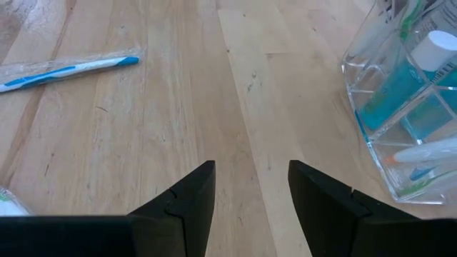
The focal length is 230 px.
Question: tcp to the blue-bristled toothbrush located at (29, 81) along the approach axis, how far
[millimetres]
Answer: ~119 millimetres

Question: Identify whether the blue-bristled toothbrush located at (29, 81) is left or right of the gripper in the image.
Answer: left

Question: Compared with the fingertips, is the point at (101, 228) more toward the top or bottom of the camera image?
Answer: bottom

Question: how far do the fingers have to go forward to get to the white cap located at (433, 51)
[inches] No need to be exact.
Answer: ~3 inches

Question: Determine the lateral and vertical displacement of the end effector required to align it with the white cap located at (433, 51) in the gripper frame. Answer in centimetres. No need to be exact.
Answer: 13 centimetres to the right, 5 centimetres up

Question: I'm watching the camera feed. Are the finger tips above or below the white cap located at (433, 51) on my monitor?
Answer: below

